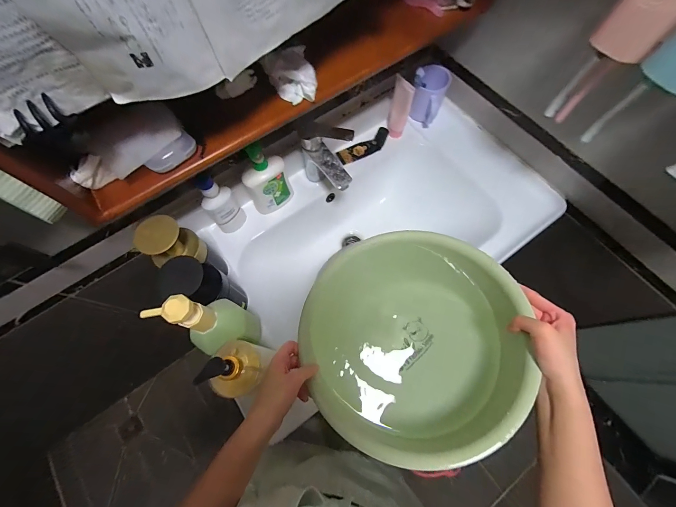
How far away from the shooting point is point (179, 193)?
0.625m

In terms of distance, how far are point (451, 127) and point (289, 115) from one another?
1.649 ft

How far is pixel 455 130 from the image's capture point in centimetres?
76.1

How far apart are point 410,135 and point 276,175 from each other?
39.2 cm

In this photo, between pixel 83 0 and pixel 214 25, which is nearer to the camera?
pixel 83 0

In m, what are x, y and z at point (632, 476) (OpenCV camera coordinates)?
(1.226, 0.931, 1.199)

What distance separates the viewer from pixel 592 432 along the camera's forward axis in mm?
296

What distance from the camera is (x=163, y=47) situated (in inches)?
10.10

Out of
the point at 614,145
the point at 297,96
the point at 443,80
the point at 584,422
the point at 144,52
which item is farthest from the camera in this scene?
the point at 443,80

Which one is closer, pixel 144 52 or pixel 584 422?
pixel 144 52

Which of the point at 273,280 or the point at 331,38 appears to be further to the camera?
the point at 273,280

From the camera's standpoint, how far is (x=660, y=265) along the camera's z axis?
1.987ft

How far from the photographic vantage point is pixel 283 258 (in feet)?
2.573

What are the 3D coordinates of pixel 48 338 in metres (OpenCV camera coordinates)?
(-0.762, 0.223, 0.757)

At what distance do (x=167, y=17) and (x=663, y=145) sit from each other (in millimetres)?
752

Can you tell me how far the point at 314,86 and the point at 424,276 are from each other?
34.4cm

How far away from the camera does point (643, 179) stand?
1.773ft

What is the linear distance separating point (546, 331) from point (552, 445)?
0.391ft

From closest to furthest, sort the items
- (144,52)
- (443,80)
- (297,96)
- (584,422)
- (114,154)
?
(144,52) → (584,422) → (114,154) → (297,96) → (443,80)

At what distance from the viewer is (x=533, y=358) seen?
1.106 feet

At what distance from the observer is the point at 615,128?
53.1 cm

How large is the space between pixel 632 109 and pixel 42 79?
812 mm

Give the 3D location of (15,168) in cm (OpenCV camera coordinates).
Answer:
(-33.2, -8.8, 29.6)
